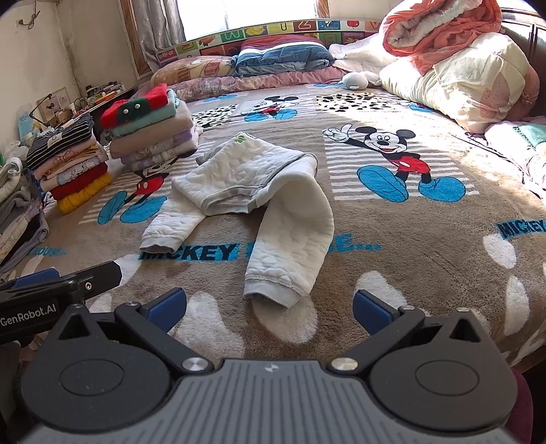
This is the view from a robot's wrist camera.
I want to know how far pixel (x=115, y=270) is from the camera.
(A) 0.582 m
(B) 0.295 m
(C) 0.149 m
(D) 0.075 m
(C)
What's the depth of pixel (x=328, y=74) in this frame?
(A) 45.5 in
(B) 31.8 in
(A)
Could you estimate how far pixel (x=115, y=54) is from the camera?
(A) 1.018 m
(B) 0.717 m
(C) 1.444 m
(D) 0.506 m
(C)
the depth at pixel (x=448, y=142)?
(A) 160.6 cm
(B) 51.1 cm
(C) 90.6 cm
(B)
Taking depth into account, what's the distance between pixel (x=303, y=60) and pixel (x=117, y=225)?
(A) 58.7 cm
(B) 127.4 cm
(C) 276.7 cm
(B)
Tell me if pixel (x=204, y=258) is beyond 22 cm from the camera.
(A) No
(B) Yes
(B)
